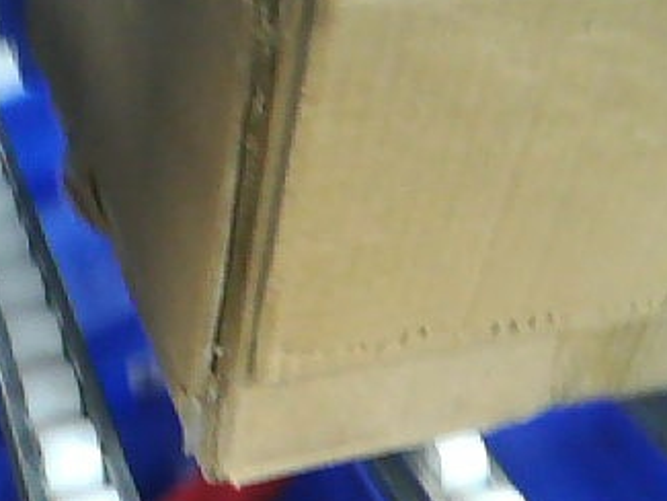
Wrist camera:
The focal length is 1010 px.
[request] please estimate depth for the spot at pixel column 587, row 259
Give it in cm.
[reply] I'd estimate 37.2 cm.
[request] What depth does the camera see the box at column 518, row 187 at, in cm?
[reply] About 33.4 cm from the camera.
[request] the spot at pixel column 319, row 253 vs the spot at pixel column 659, row 331, which is further away
[reply] The spot at pixel column 659, row 331 is further.
[request] the spot at pixel column 649, row 214 or the spot at pixel column 509, row 144 nearer to camera
[reply] Should be the spot at pixel column 509, row 144.
[request] Distance, the box at column 518, row 187 to the spot at pixel column 319, row 253, in cm?
[reply] Around 6.9 cm, point to point.
[request] How far away does the spot at pixel column 620, row 306 sit from the point where this was shot, in cm?
[reply] 39.9 cm or so.
